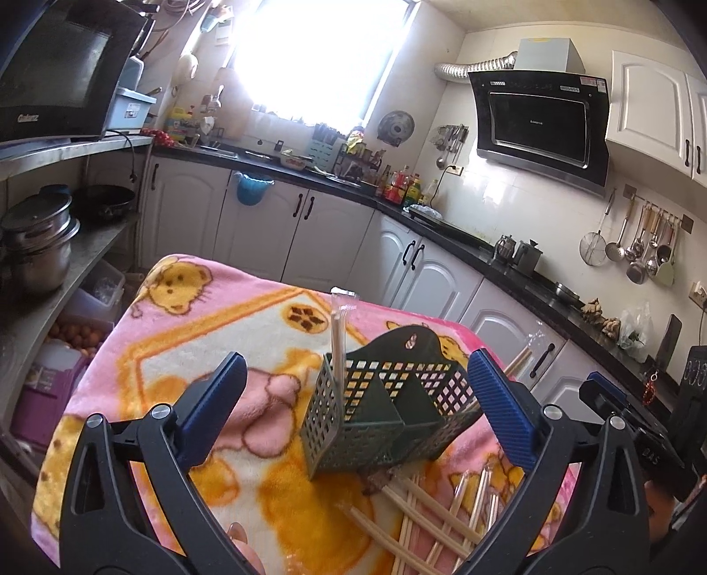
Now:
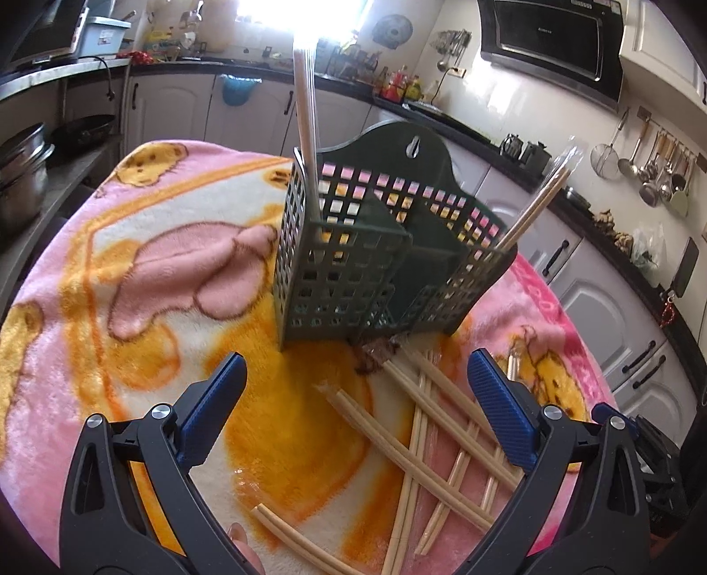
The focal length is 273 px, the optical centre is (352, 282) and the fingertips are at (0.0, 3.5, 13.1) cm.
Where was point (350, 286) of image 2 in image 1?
[362, 447]
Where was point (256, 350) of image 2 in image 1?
[293, 480]
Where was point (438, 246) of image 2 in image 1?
[423, 421]
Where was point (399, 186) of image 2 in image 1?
[399, 367]
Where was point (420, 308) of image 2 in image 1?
[411, 450]
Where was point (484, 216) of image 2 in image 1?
[464, 379]
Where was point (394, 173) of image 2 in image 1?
[395, 359]
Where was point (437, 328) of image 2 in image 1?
[424, 457]
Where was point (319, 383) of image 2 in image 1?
[338, 502]
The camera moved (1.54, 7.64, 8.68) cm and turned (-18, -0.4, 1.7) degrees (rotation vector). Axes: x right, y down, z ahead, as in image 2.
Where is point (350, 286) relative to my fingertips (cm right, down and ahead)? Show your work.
In image 1: (362, 447)
Lens distortion: too large to triangulate
Depth by eye ≈ 17.1 cm
Right of the camera = (x - centre x) × depth / focal length = (350 - 352) × 17.1 / 273 = -0.1 cm
Down from the camera = (y - centre y) × depth / focal length = (286 - 282) × 17.1 / 273 = 0.3 cm
From the fingertips = (right, down, depth) - fingertips = (-0.1, 0.3, 17.1) - (0.0, 3.5, 13.1) = (-0.1, -3.2, 4.0) cm
Between the fingers? no
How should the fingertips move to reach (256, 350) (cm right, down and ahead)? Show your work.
In image 1: (293, 480)
Lens distortion: too large to triangulate
Depth by eye ≈ 18.3 cm
Right of the camera ≈ -6.9 cm
Down from the camera ≈ 4.9 cm
From the fingertips = (right, down, depth) - fingertips = (-6.9, 4.9, 18.3) - (0.0, 3.5, 13.1) = (-6.9, 1.4, 5.2) cm
Between the fingers? no
